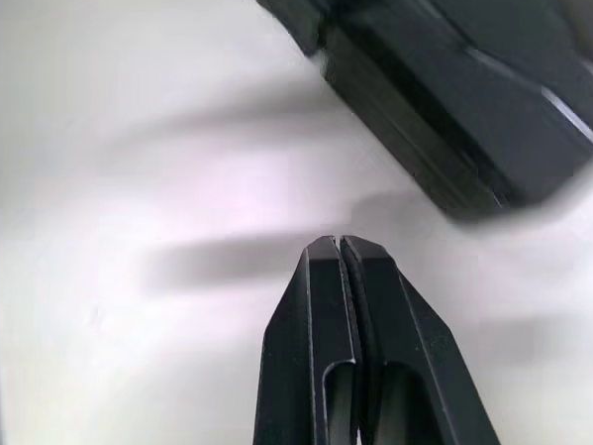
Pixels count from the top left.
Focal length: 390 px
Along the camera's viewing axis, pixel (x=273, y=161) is 12.3 centimetres out.
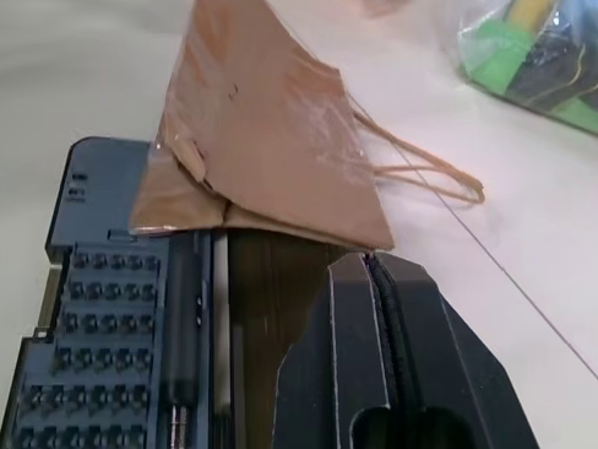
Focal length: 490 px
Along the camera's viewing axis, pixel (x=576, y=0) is 42.0 centimetres out.
